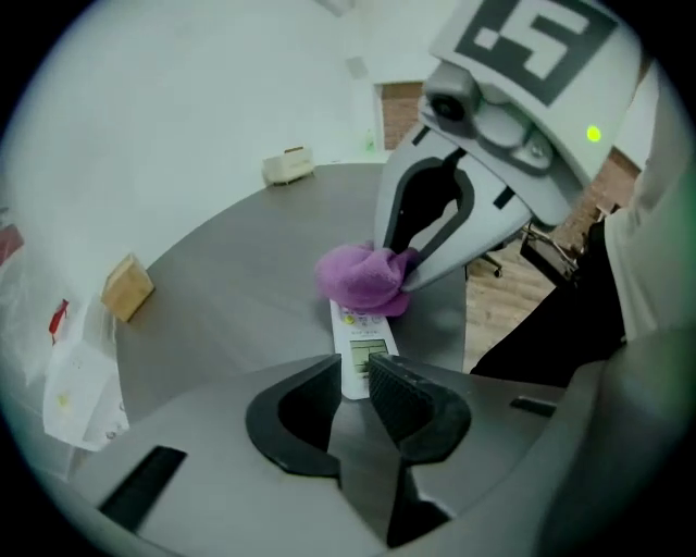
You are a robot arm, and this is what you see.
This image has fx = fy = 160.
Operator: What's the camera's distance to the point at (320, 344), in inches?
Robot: Looks like 5.8 inches.
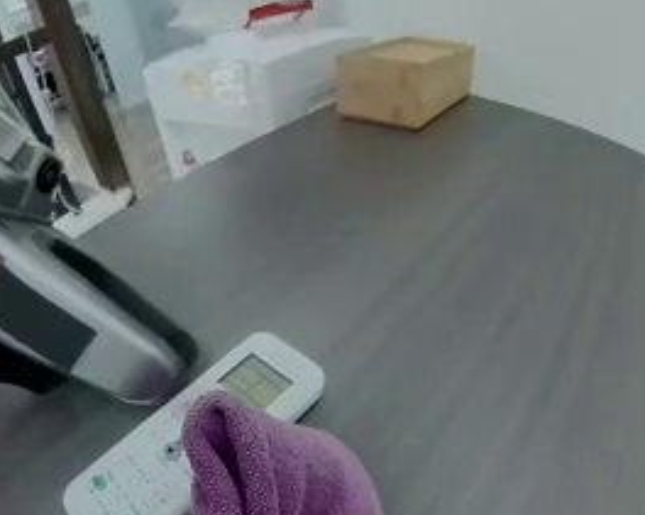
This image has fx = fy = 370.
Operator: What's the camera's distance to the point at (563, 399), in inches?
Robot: Looks like 7.4 inches.
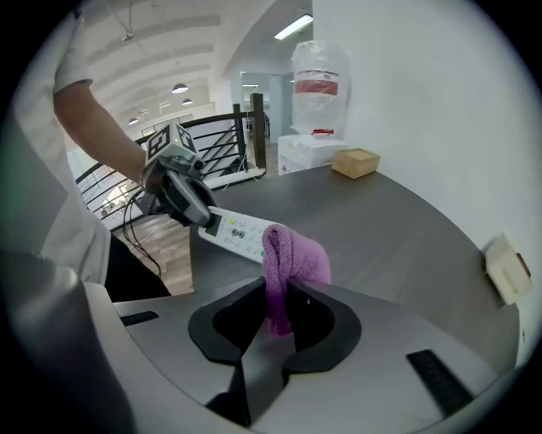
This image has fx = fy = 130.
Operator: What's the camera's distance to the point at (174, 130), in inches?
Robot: Looks like 6.1 inches.
